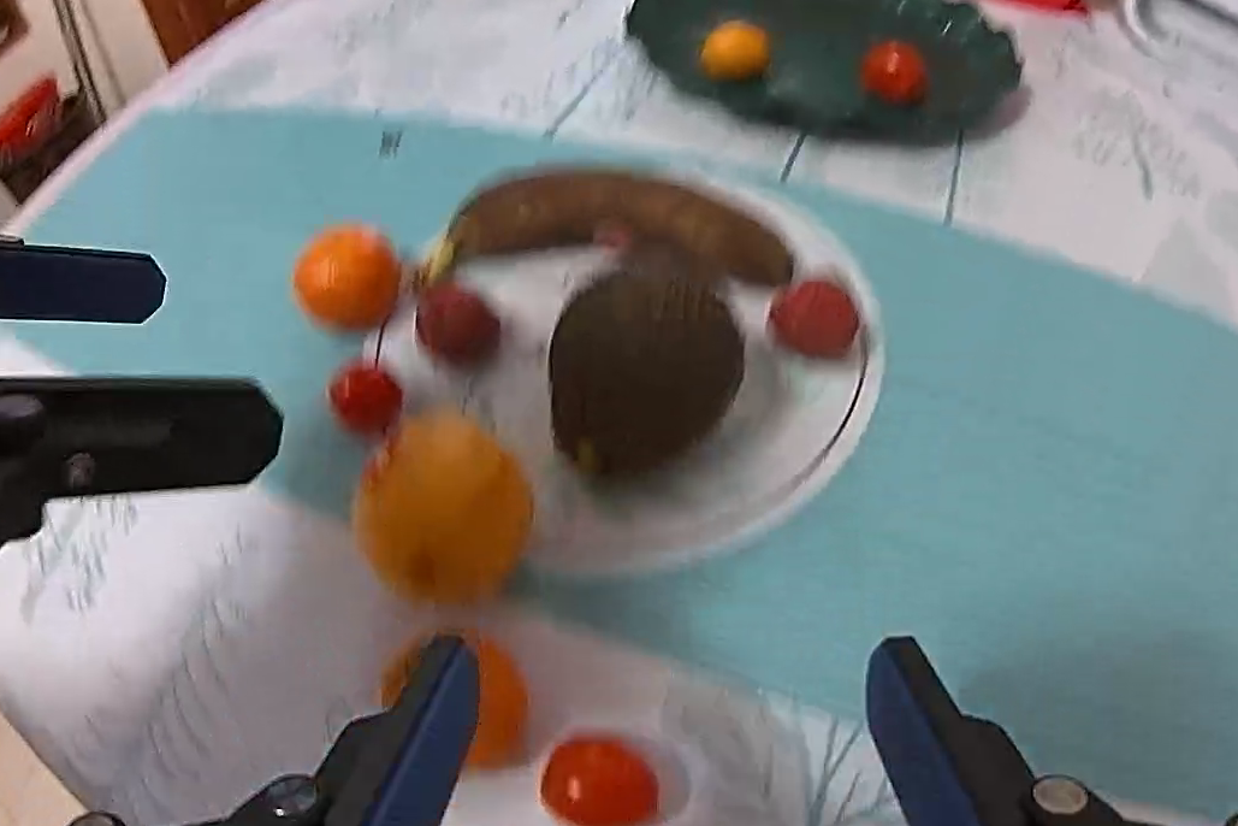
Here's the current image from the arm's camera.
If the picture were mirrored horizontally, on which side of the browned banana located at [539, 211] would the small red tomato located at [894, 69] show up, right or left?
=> left
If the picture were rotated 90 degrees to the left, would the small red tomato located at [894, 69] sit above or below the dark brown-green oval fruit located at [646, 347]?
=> above
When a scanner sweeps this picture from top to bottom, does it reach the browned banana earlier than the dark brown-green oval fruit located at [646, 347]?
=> yes
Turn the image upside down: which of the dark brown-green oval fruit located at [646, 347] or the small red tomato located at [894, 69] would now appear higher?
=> the dark brown-green oval fruit
